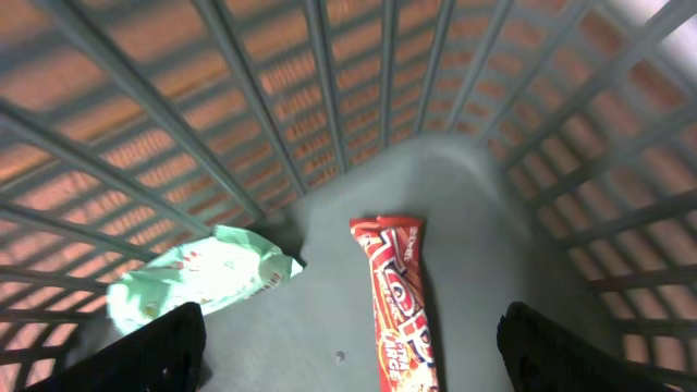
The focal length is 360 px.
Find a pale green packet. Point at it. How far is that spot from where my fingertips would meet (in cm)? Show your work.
Where the fingertips would meet: pixel (347, 321), depth ≈ 9.5 cm
Pale green packet: pixel (216, 270), depth ≈ 22.4 cm
Ahead = object depth − fingertip depth = 22.4 − 9.5 = 12.9 cm
Right of the fingertips ≈ -8.5 cm
Down from the fingertips ≈ 1.3 cm
Straight-line distance = √(ahead² + right² + down²) = √(12.9² + (-8.5)² + 1.3²) = 15.5 cm
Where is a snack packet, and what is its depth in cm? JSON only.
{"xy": [388, 234], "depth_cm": 25.0}
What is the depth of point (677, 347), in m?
0.202
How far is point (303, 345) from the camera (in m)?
0.254
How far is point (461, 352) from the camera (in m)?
0.250
